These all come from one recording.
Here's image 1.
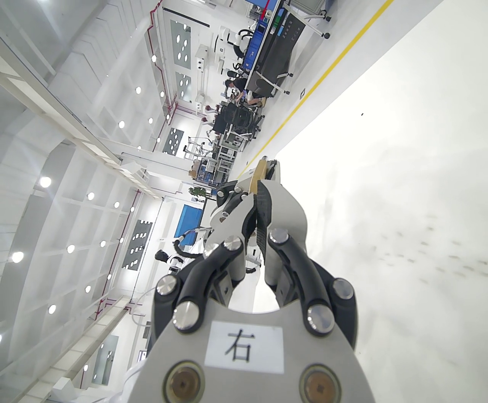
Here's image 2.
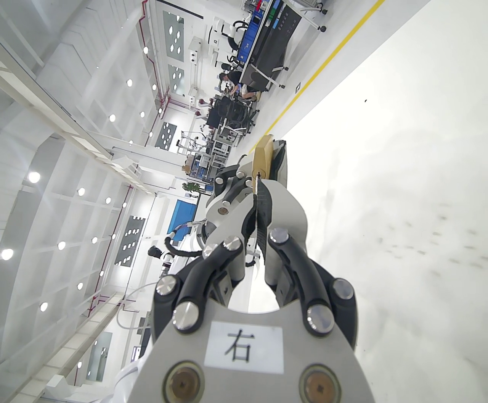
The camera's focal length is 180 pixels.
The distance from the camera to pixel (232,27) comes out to 315.0 cm.
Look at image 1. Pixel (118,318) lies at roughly 577.3 cm from the camera.
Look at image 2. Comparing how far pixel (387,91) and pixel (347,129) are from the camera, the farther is pixel (347,129).
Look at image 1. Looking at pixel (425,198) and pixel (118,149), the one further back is pixel (118,149).
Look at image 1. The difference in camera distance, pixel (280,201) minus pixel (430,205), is -9.4 cm.
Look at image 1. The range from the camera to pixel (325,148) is 44.3 cm.
